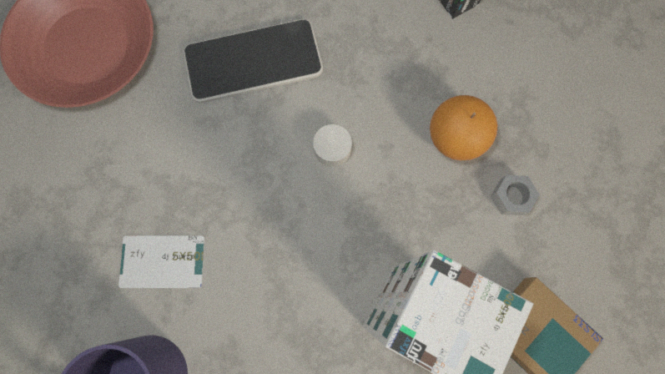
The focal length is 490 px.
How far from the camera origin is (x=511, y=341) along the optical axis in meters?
0.302

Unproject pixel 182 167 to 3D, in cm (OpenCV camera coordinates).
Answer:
(-16.5, -2.2, 53.2)

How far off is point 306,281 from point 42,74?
0.378 m

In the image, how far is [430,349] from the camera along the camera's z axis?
30.0cm

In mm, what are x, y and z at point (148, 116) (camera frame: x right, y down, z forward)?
(-206, -79, 544)

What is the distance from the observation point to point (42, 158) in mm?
533

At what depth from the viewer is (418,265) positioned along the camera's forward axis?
1.122 feet

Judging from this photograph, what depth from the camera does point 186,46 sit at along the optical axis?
1.818 feet

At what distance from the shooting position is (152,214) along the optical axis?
520 millimetres

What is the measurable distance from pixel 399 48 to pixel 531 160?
0.640ft

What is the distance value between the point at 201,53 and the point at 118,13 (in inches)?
4.52

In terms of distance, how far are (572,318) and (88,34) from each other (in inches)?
23.76

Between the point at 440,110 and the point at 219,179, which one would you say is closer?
the point at 440,110

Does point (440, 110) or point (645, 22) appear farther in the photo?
point (645, 22)

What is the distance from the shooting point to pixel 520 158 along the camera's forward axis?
53.7cm

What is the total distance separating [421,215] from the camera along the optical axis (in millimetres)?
523
